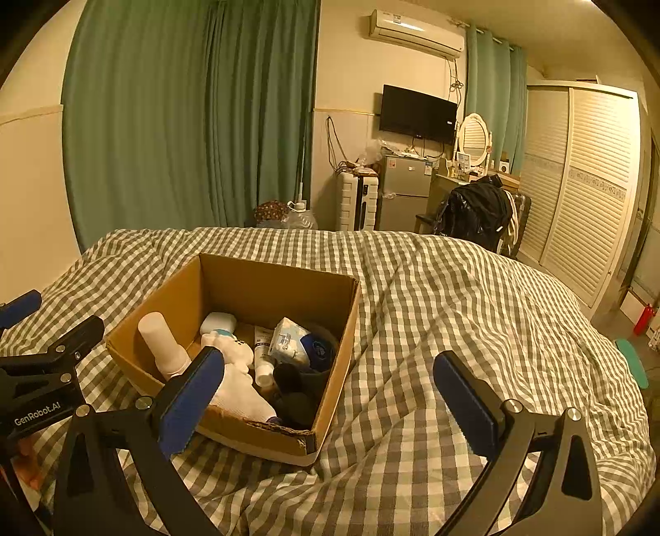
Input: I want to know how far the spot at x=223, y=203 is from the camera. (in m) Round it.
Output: 2.10 m
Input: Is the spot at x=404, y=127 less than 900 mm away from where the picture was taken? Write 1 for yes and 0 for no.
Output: 0
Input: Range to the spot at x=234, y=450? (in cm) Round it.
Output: 20 cm
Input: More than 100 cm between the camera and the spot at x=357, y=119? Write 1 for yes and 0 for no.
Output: 1
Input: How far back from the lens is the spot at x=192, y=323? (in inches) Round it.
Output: 12 in
